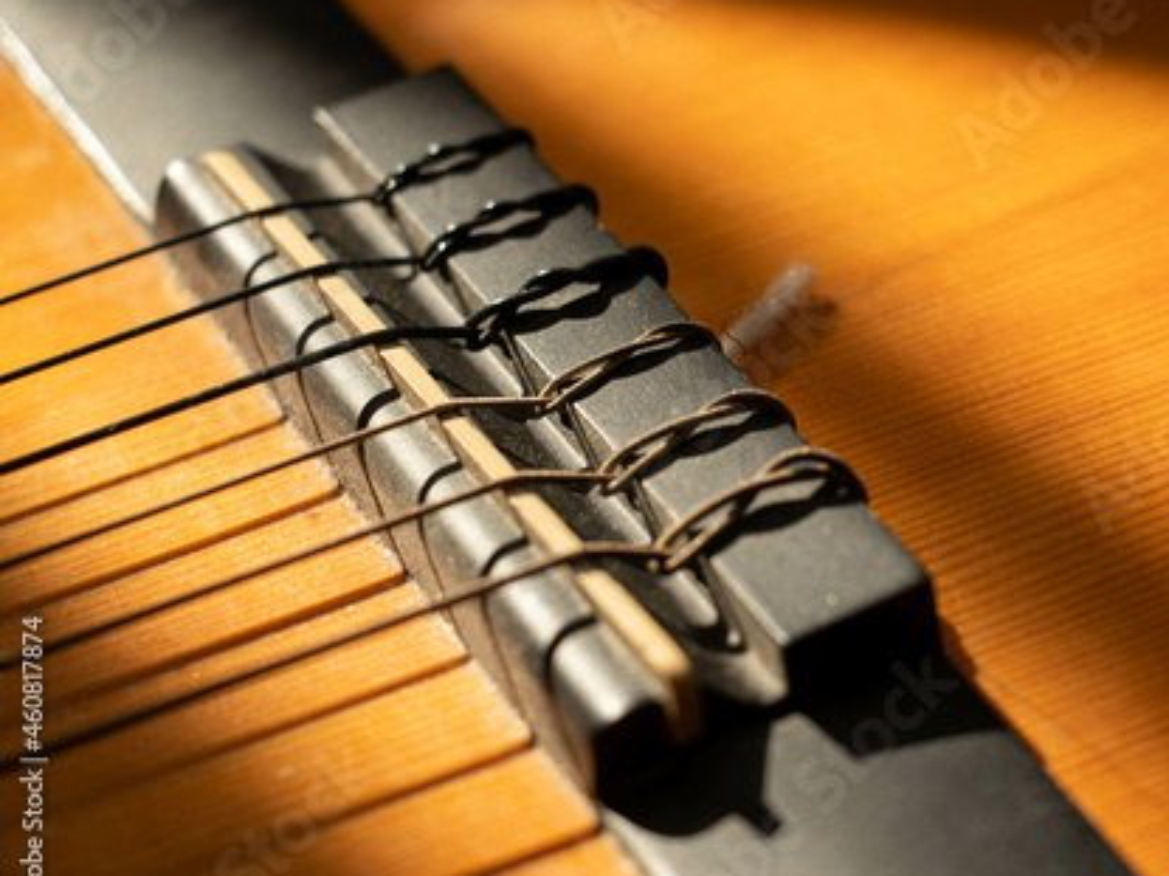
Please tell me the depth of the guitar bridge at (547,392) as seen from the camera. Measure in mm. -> 255 mm
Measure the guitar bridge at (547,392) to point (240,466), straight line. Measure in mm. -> 33 mm
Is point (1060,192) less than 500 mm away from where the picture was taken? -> yep
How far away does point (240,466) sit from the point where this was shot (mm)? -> 262 mm
